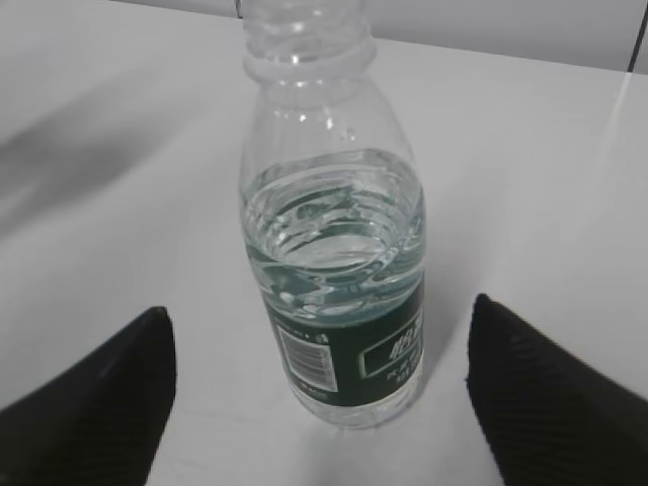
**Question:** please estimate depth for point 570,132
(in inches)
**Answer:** That's 14.0 inches.

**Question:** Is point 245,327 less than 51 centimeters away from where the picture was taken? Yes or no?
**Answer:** yes

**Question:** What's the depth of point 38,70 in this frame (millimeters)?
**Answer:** Depth: 532 millimeters.

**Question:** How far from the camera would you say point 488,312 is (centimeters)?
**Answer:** Approximately 11.1 centimeters.

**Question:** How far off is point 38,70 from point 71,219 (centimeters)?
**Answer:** Just about 28.0 centimeters.

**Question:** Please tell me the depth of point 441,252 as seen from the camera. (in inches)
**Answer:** Roughly 11.2 inches from the viewpoint.

